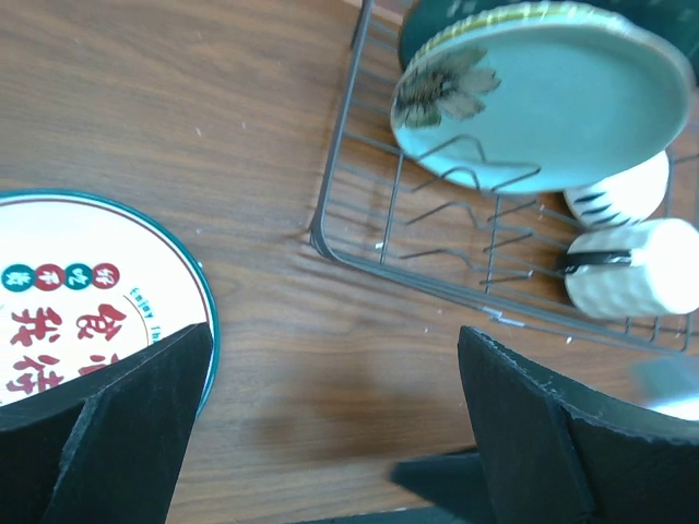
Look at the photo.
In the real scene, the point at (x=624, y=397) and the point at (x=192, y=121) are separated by 52.2 cm, point to point.
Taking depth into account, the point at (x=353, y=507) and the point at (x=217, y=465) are 11.8 cm apart.
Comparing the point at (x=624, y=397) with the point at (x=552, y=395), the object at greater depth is the point at (x=624, y=397).
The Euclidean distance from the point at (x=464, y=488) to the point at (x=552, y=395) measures 20.2 cm.
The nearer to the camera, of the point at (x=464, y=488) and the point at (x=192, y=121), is the point at (x=464, y=488).
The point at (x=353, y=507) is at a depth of 34.8 cm.
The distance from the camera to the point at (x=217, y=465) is 31.2 cm.
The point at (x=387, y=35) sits 39.2 cm from the camera.
